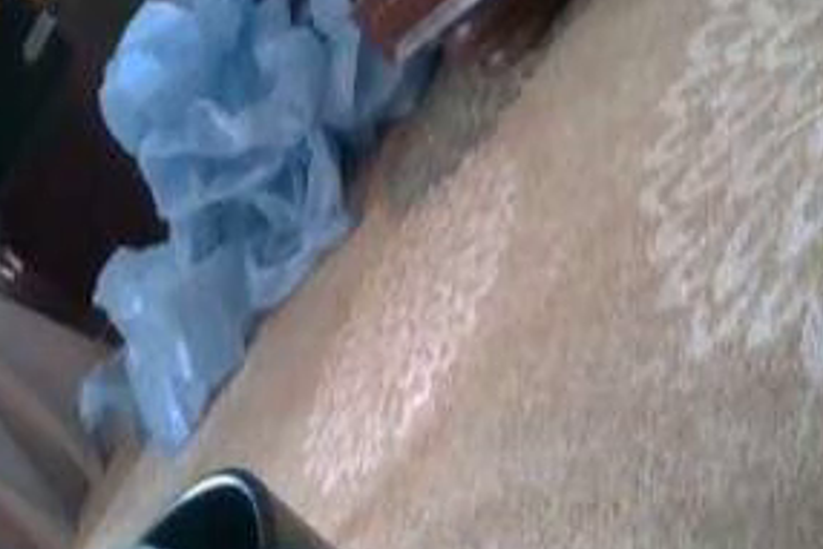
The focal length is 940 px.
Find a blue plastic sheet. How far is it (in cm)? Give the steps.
Location: (246, 90)
Edge pixels: (102, 100), (410, 104)
Size in pixels = sqrt((410 - 102)^2 + (104 - 100)^2) = 308 px
Real size: about 47.9 cm
Distance = focal length * real size / size in pixels = 940 * 47.9 / 308 = 146.2 cm
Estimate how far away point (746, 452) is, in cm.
51.8
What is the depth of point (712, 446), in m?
0.542
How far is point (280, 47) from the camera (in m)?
1.326
